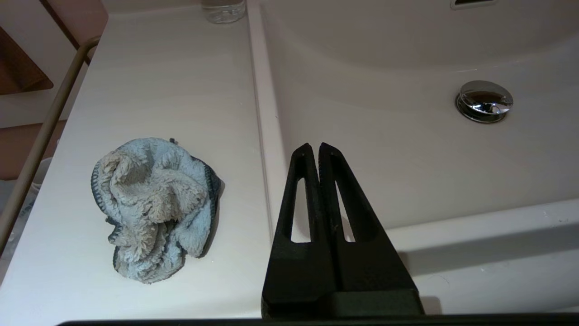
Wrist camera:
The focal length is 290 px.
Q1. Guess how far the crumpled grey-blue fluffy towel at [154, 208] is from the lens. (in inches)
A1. From the viewpoint of this photo, the crumpled grey-blue fluffy towel at [154, 208] is 8.2 in away.

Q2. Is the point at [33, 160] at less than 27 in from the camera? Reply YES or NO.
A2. YES

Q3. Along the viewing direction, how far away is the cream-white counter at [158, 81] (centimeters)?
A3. Relative to the camera, the cream-white counter at [158, 81] sits at a depth of 38.5 cm.

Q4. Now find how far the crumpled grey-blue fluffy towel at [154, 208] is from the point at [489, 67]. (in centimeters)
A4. The straight-line distance between the point at [489, 67] and the crumpled grey-blue fluffy towel at [154, 208] is 47.8 cm.

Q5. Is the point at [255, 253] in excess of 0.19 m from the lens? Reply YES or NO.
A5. YES

